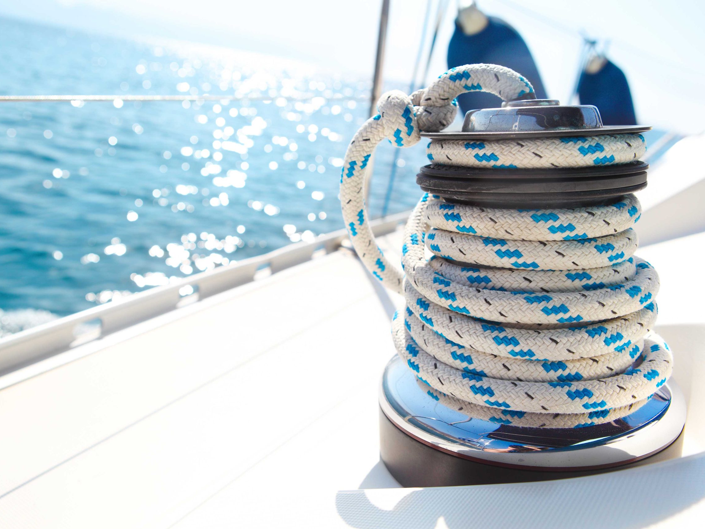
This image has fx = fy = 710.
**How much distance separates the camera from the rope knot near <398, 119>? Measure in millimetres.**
400 mm

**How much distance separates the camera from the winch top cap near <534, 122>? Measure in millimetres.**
337 mm

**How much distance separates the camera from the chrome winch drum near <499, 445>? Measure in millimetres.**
348 mm

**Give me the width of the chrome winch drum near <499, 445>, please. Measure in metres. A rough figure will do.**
0.14 m

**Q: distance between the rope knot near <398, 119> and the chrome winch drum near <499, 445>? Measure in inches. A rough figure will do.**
7 in

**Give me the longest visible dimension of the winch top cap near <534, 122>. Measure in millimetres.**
109 mm

